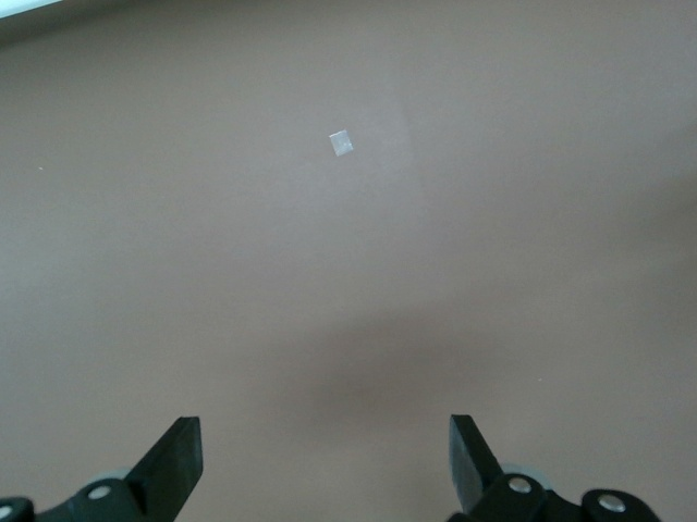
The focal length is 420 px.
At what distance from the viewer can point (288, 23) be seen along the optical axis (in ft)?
1.82

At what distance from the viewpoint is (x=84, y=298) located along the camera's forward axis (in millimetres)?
606

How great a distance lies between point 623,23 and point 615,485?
64.6cm

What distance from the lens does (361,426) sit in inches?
24.23

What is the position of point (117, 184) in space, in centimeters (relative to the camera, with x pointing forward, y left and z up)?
(58.6, 32.8, 11.4)

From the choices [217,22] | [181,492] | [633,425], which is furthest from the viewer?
[633,425]

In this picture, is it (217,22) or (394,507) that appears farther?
(394,507)

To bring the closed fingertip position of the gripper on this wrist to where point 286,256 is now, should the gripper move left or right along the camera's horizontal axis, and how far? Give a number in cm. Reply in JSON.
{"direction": "left", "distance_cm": 8.1}

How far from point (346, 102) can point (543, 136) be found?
0.883ft

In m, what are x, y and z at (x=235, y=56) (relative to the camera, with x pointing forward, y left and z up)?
(0.561, 0.155, 0.281)

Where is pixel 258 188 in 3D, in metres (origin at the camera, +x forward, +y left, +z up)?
(0.583, 0.129, 0.107)

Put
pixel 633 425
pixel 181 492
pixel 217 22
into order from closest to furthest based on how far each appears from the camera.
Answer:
1. pixel 181 492
2. pixel 217 22
3. pixel 633 425

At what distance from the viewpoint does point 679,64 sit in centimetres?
55.1

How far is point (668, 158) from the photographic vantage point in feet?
1.85

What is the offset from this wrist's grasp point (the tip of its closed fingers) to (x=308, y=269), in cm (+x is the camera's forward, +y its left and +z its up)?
(42.9, 5.0, 5.7)

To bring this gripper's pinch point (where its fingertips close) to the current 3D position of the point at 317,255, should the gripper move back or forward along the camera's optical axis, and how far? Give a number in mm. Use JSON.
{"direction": "forward", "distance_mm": 427}

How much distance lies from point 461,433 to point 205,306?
53.0 centimetres

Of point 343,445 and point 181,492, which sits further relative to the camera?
point 343,445

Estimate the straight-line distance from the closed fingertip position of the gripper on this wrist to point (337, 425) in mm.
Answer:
484

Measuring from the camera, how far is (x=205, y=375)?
0.61 metres

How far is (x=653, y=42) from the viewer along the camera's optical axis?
1.798 ft

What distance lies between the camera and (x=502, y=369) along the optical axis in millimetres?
601

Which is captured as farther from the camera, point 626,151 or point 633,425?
point 633,425

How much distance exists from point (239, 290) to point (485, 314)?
1.147ft

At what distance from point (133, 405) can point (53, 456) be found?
152 mm

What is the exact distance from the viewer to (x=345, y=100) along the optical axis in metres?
0.56

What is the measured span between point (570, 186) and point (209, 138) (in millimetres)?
497
